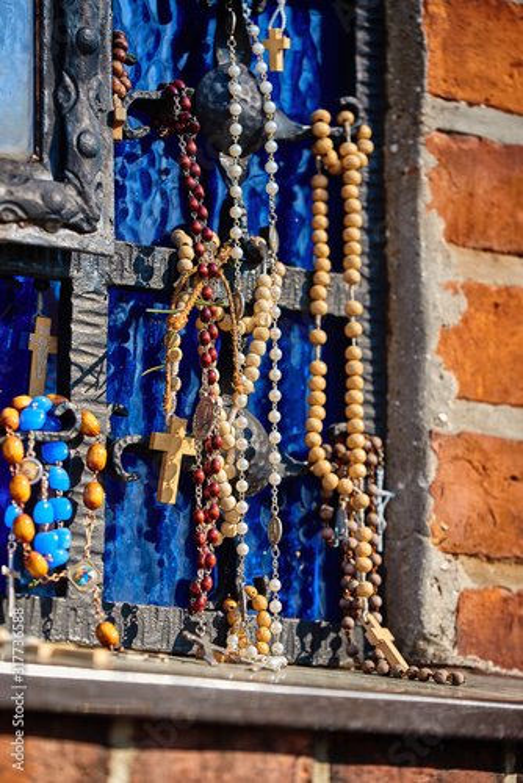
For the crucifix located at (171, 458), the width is 0.8 inches.
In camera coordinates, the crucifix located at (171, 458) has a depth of 33.6 inches.
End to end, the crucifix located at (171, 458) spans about 1.6 inches.
